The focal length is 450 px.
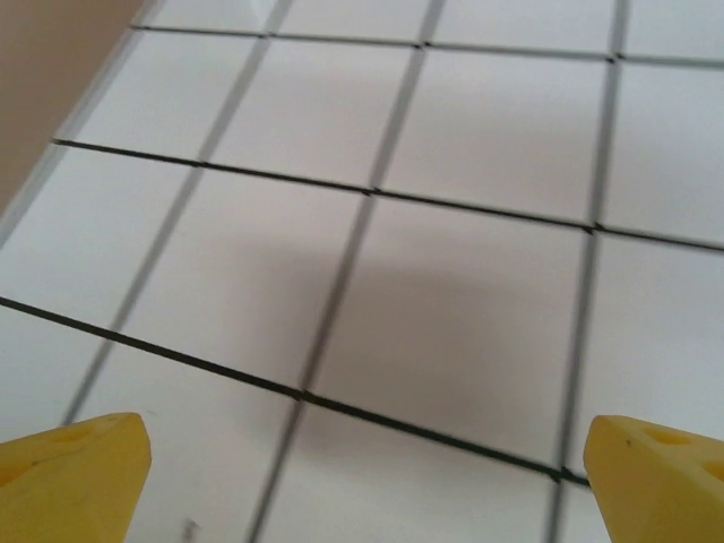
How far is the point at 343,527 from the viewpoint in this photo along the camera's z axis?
161 mm

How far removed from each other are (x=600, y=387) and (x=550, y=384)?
0.02 metres

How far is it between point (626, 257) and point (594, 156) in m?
0.05

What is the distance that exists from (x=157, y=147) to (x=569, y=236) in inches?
8.89

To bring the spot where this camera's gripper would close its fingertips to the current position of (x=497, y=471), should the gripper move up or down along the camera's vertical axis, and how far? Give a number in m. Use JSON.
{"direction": "down", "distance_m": 0.036}

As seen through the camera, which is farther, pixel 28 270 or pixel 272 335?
pixel 28 270

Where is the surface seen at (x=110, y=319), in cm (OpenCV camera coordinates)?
(-12.1, 2.2, 21.6)

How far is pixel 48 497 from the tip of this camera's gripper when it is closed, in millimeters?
55

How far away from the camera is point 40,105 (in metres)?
0.29

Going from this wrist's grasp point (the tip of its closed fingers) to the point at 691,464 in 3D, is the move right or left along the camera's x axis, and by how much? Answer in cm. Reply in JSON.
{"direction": "right", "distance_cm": 5.0}

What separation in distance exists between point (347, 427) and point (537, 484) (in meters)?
0.07

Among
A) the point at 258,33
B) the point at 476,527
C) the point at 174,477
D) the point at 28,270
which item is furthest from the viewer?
the point at 258,33

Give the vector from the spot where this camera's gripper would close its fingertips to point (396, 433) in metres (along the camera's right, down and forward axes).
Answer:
(0.013, 0.027, 0.078)

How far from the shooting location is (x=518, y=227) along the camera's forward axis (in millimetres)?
197

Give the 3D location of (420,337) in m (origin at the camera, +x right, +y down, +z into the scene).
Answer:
(0.025, 0.026, 0.185)

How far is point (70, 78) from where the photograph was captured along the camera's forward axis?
29.6 cm

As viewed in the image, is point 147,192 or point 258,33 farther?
point 258,33

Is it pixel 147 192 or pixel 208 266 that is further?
pixel 147 192

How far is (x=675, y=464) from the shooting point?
0.07 metres

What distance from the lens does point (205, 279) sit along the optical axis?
0.706ft

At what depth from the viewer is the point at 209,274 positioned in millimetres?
216

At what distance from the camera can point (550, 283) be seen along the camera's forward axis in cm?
18.4

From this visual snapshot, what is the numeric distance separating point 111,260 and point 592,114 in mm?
251

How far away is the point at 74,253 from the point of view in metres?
0.24

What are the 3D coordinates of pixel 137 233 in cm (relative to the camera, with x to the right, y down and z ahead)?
(-11.8, -2.1, 23.5)

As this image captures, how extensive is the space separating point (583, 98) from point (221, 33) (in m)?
0.23

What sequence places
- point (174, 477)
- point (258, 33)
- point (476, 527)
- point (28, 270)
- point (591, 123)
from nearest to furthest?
point (476, 527) < point (174, 477) < point (591, 123) < point (28, 270) < point (258, 33)
